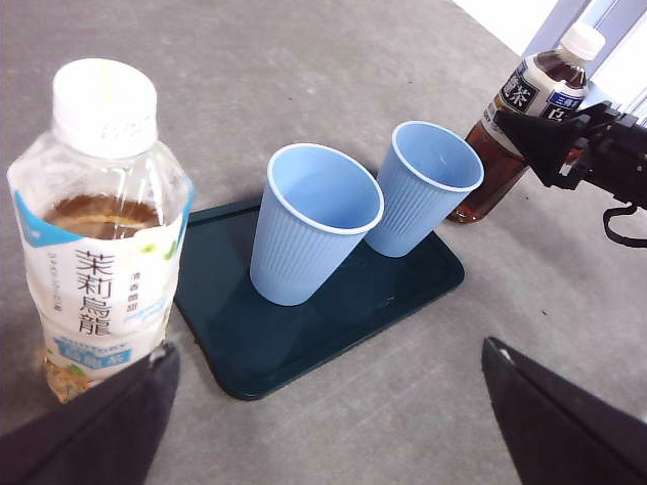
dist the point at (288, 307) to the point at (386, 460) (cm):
13.3
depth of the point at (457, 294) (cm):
45.3
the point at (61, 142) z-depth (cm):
15.4
